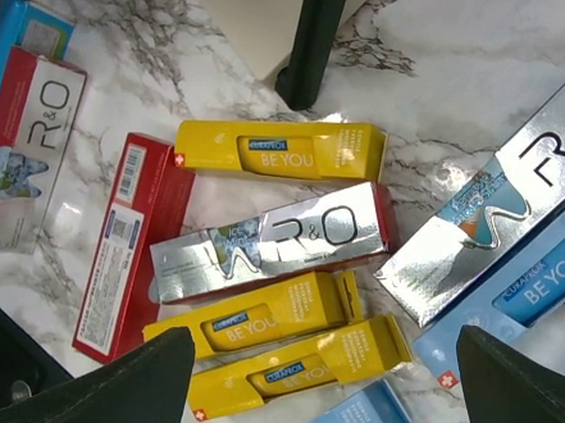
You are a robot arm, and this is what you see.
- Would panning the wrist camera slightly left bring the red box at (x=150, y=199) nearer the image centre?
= yes
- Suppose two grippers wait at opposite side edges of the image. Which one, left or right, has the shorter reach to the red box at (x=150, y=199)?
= left
